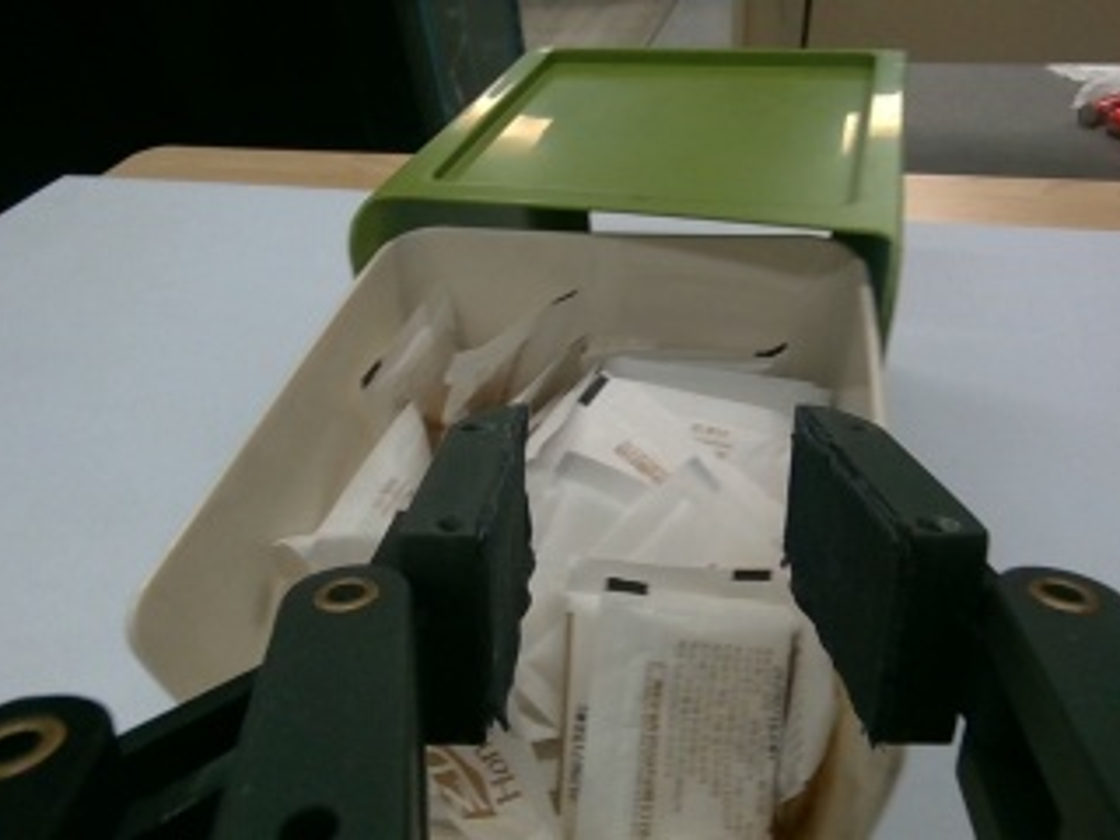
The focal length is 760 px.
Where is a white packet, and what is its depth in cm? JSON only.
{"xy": [687, 673], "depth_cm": 16.5}
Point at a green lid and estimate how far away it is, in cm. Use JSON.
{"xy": [729, 134], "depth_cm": 22.5}
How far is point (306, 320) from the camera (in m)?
0.40
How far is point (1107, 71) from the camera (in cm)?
205.4
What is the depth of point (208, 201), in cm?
52.2
